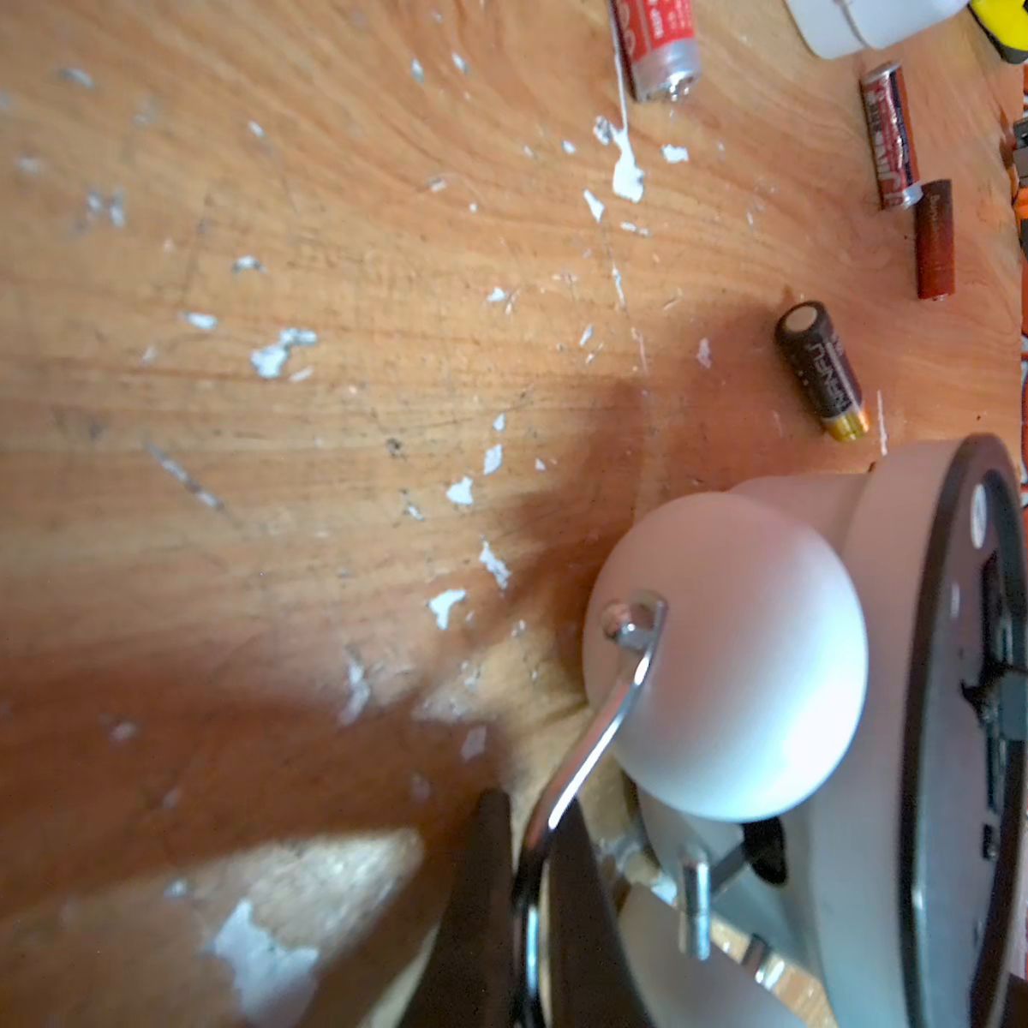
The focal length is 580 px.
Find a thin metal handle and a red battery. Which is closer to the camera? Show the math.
Thin metal handle: at (633, 623), depth ≈ 9.0 cm
Red battery: at (650, 48), depth ≈ 11.3 cm
Comparison: 9.0 < 11.3
Answer: thin metal handle
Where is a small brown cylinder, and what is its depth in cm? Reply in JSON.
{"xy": [936, 230], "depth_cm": 26.4}
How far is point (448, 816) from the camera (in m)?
0.092
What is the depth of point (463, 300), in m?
0.093
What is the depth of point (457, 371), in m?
0.093
